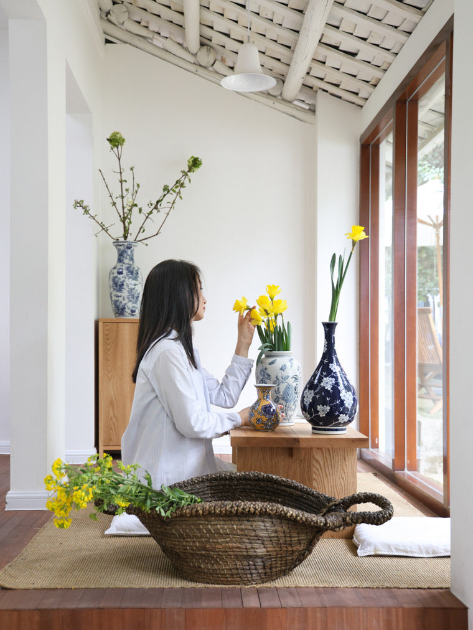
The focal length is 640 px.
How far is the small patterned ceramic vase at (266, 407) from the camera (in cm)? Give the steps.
Opposite edges: (265, 383), (265, 430)
Actual size ≈ 16.3 cm
Size in pixels = 430 - 383 = 47 px
Distance from the camera = focal length × actual size / size in pixels = 640 × 16.3 / 47 = 222.0 cm
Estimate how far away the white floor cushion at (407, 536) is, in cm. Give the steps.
Opposite edges: (353, 536), (450, 536)
Actual size ≈ 32.8 cm
Size in pixels = 450 - 353 = 97 px
Distance from the camera = focal length × actual size / size in pixels = 640 × 32.8 / 97 = 216.4 cm
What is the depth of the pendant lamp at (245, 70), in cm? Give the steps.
Opposite edges: (220, 81), (276, 81)
Actual size ≈ 30.0 cm
Size in pixels = 276 - 220 = 56 px
Distance from the camera = focal length × actual size / size in pixels = 640 × 30.0 / 56 = 342.9 cm
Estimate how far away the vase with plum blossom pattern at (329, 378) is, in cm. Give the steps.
Opposite edges: (328, 321), (328, 432)
Actual size ≈ 38.1 cm
Size in pixels = 432 - 321 = 111 px
Distance from the camera = focal length × actual size / size in pixels = 640 × 38.1 / 111 = 219.7 cm
